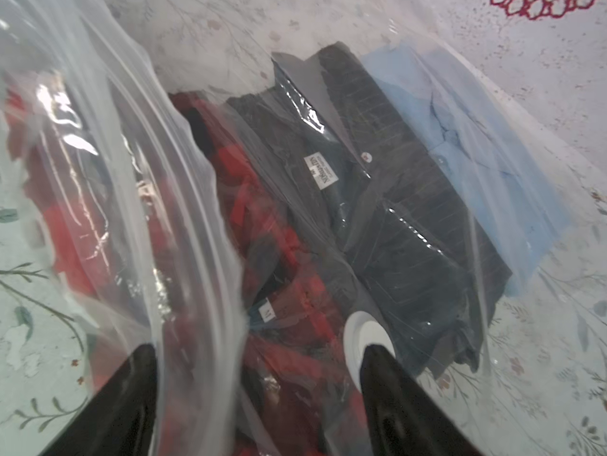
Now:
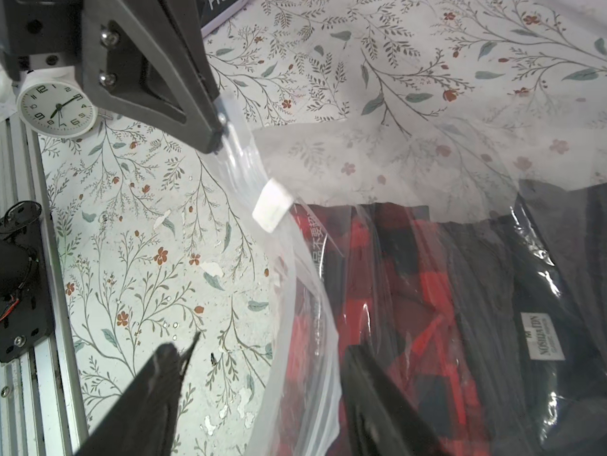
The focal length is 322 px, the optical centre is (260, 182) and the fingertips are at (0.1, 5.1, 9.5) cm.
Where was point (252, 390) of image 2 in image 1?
[28, 324]
